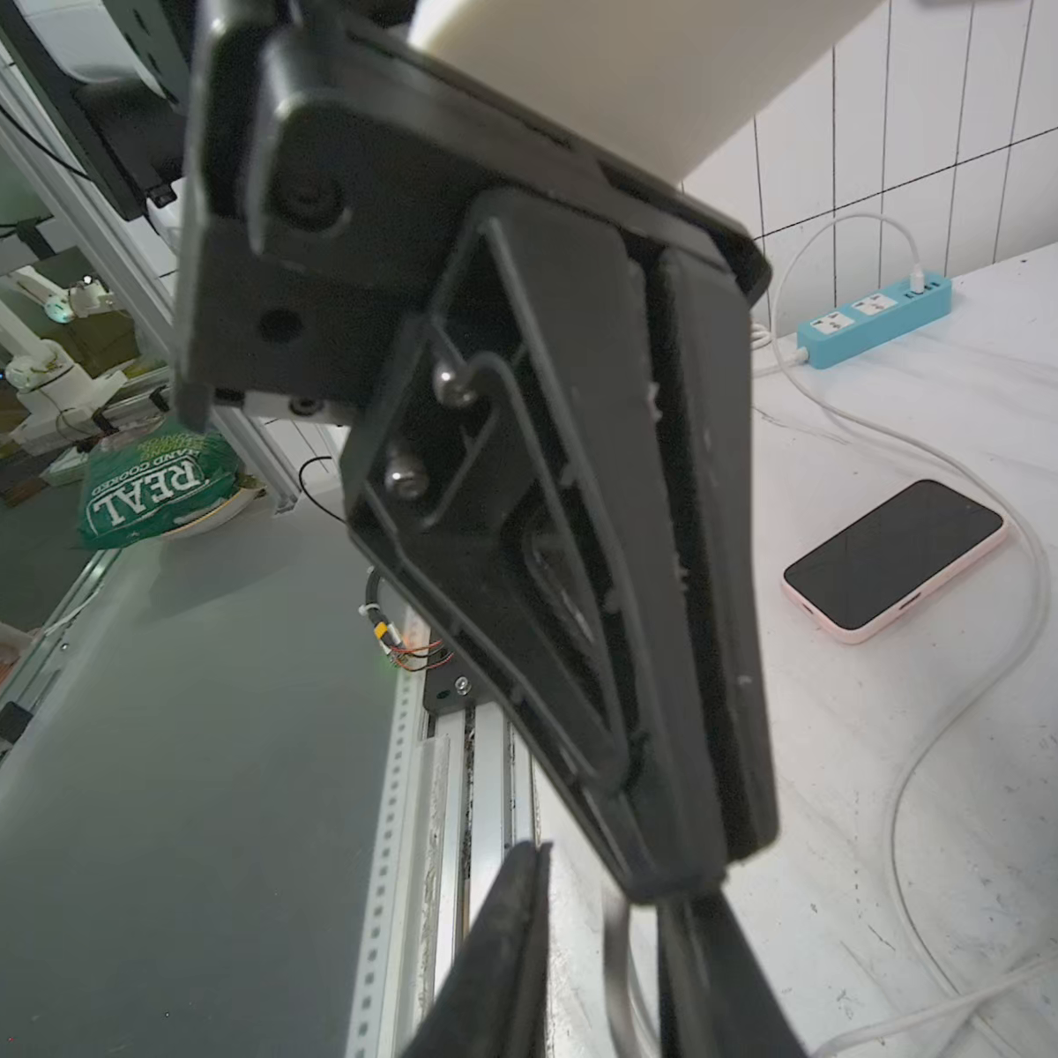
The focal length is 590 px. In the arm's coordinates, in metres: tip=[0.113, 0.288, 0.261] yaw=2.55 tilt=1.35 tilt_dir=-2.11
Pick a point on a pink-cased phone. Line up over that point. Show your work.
Pink-cased phone: at (982, 548)
Where the gripper would land: (635, 872)
Offset right in the image ~ 0.208 m
Offset up in the image ~ 0.271 m
Image right, in the arm's axes = (cos(yaw), sin(yaw)) = (cos(2.55), sin(2.55)) = (-0.830, 0.558)
Image up, in the arm's axes = (-sin(yaw), cos(yaw)) = (-0.558, -0.830)
Move = offset right * image right + offset up * image up = 0.208 * (-0.830, 0.558) + 0.271 * (-0.558, -0.830) = (-0.324, -0.109) m
Goal = tip + move = (0.113, 0.288) + (-0.324, -0.109) = (-0.211, 0.179) m
Length of the move = sqrt((-0.324)**2 + (-0.109)**2) = 0.342 m
Lined up to begin with (within 0.02 m)? 0.342 >= 0.02, so no
